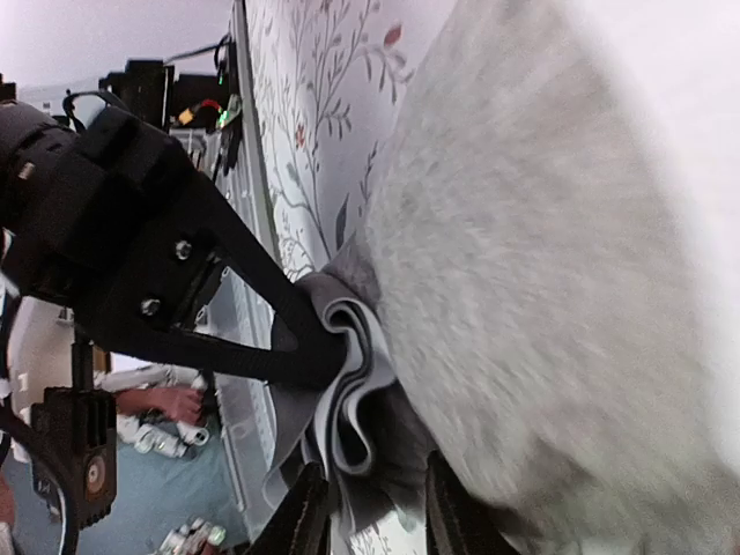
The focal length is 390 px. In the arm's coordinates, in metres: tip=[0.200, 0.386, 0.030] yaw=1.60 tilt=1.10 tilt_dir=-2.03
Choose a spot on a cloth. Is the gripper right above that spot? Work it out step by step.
Cloth: pixel (330, 427)
Spot straight below the gripper: (438, 457)
Error right in the picture ≈ -0.025 m
Error up in the picture ≈ 0.006 m
Picture right, in the arm's axes = (cos(yaw), sin(yaw)) = (cos(1.60), sin(1.60)) = (-0.029, 1.000)
Picture up, in the arm's axes = (-sin(yaw), cos(yaw)) = (-1.000, -0.029)
Move = error right * picture right + error up * picture up = -0.025 * (-0.029, 1.000) + 0.006 * (-1.000, -0.029) = (-0.005, -0.025) m
Target = tip + move = (0.200, 0.386) + (-0.005, -0.025) = (0.195, 0.361) m
Length of the move = sqrt((-0.005)^2 + (-0.025)^2) = 0.025 m
Lined up (within 0.02 m)? 0.025 >= 0.02, so no
